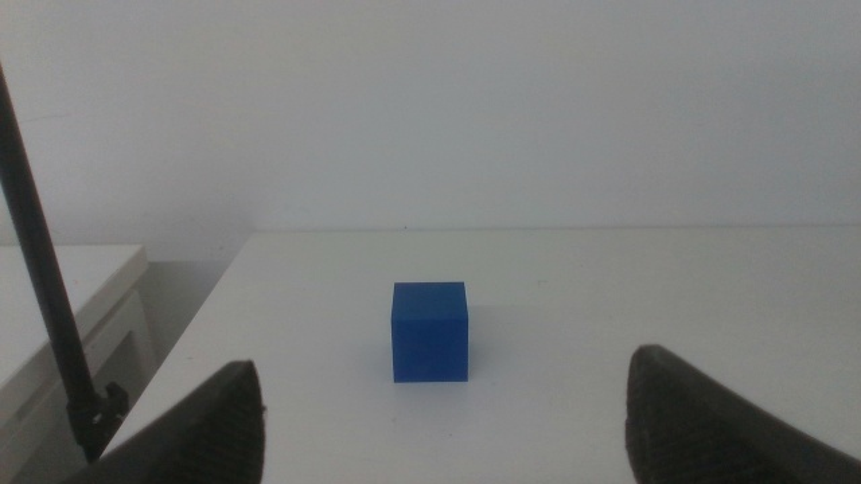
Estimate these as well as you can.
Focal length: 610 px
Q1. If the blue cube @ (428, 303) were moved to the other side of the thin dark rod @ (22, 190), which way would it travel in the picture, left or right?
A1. Left

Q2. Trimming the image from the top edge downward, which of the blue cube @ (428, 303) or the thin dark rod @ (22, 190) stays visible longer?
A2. The blue cube

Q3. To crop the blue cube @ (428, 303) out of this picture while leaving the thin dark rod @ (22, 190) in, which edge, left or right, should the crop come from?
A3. Right

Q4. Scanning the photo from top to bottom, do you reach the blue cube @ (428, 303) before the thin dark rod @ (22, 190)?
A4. No

